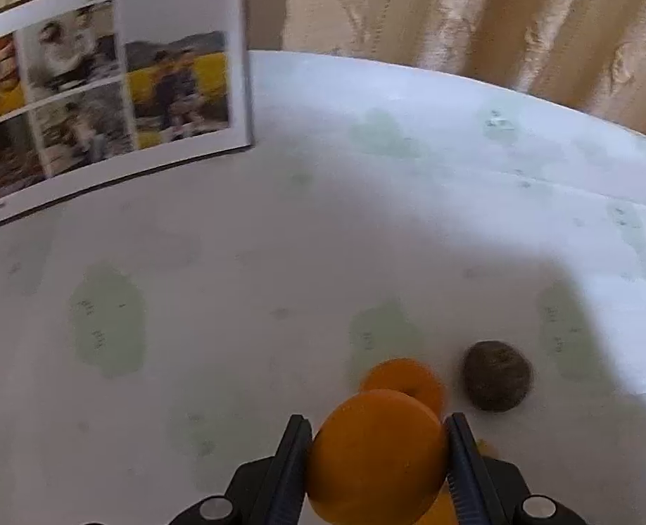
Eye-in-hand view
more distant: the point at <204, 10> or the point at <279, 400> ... the point at <204, 10>
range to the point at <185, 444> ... 7.2 inches
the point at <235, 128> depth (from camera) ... 11.5 inches
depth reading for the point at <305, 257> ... 10.0 inches
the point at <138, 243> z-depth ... 9.8 inches
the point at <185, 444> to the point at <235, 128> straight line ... 8.2 inches
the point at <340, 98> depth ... 13.7 inches
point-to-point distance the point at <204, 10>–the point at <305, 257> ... 6.8 inches
